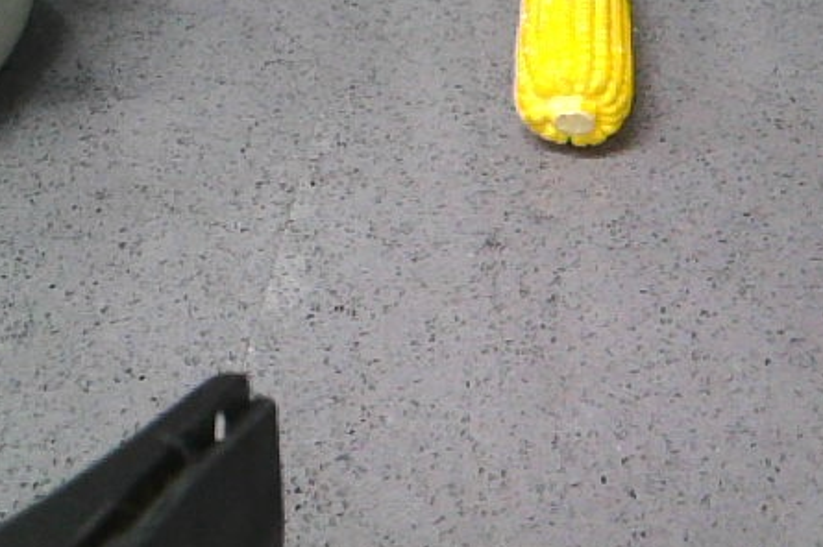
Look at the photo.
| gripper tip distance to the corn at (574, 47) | 10.9 inches |
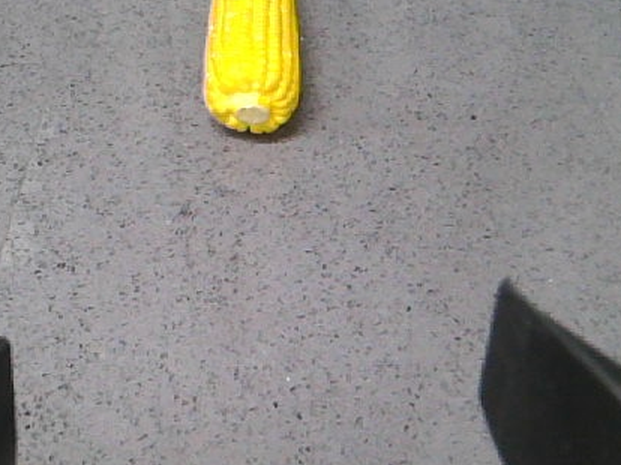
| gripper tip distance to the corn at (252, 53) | 10.8 inches |
